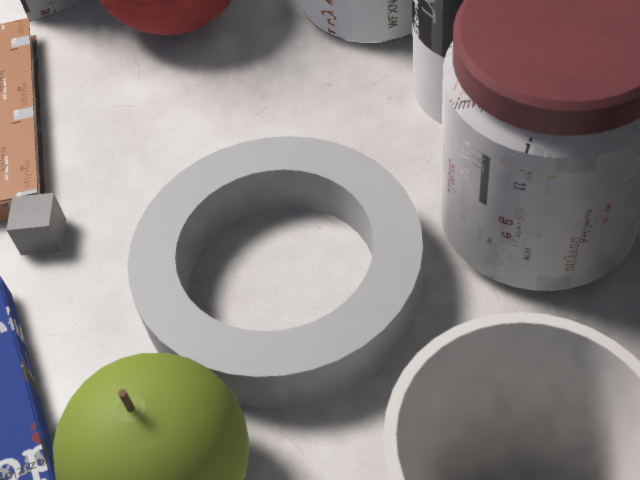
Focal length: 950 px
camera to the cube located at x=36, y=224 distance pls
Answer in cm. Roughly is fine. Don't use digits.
Thirty-nine centimetres.
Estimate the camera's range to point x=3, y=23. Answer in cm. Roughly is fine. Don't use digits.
Forty-seven centimetres.
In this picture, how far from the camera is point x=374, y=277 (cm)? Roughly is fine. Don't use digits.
Thirty-five centimetres.
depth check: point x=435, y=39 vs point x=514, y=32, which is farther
Point x=435, y=39.
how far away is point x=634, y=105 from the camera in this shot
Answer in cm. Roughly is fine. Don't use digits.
Twenty-nine centimetres.
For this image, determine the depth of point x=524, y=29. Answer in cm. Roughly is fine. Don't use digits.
Thirty-one centimetres.
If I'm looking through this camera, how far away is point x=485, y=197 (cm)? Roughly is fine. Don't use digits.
Thirty-three centimetres.
